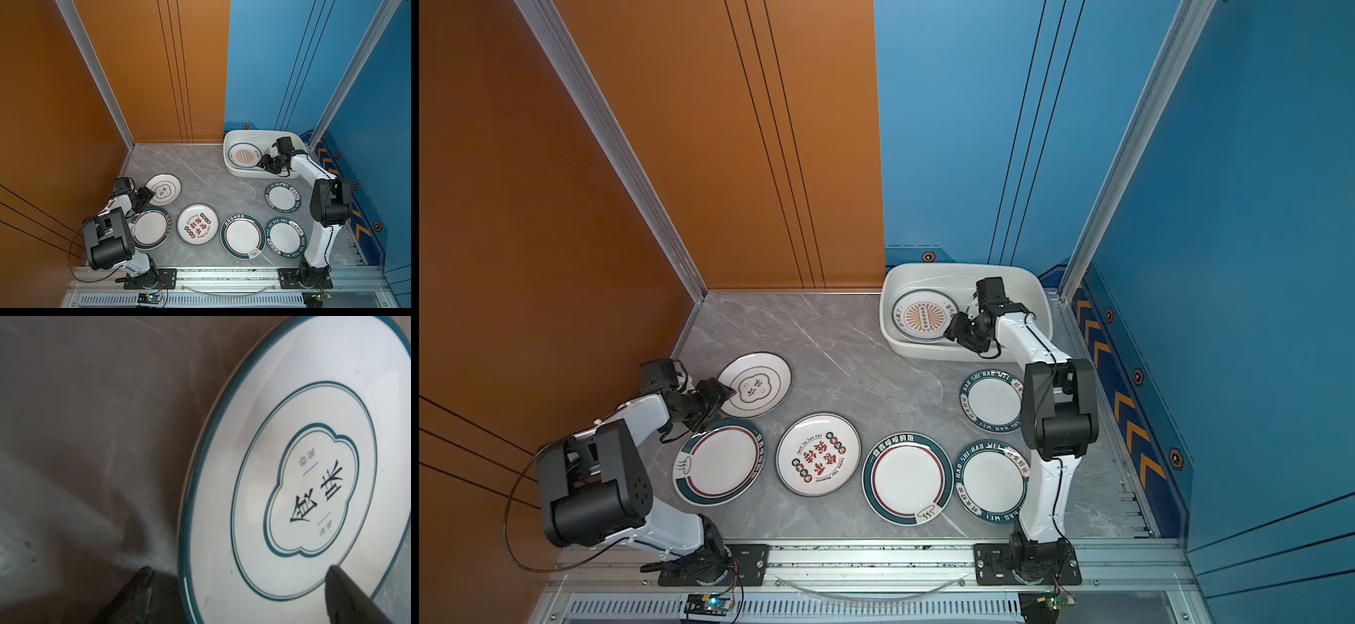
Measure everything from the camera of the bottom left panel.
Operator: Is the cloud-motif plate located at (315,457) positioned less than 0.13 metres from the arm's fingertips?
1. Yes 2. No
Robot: 1
